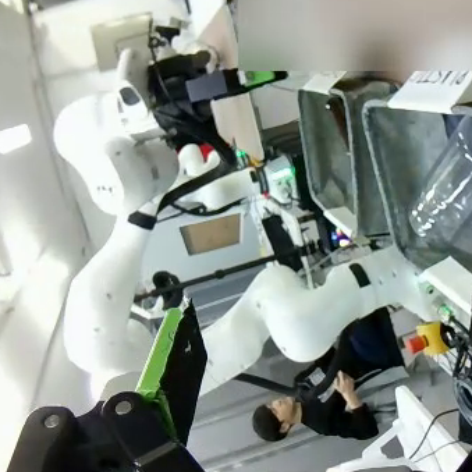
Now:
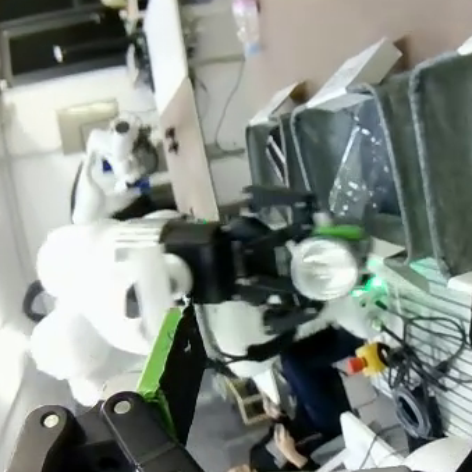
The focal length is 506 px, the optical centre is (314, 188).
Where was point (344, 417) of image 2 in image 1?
[400, 391]
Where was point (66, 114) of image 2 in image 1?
[100, 31]
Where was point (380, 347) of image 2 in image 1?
[444, 328]
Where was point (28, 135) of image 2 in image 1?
[62, 54]
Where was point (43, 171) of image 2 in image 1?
[80, 89]
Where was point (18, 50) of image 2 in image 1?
out of view
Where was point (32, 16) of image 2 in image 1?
out of view
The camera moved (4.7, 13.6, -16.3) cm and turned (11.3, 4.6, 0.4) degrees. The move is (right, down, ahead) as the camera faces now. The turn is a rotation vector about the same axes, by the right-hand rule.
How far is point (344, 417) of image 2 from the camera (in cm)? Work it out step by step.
Same point in image 1: (400, 391)
Lens distortion: too large to triangulate
Depth by eye ≈ 125.1 cm
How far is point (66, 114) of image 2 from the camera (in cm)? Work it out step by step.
Same point in image 1: (100, 31)
Lens distortion: too large to triangulate
Depth by eye ≈ 510.6 cm
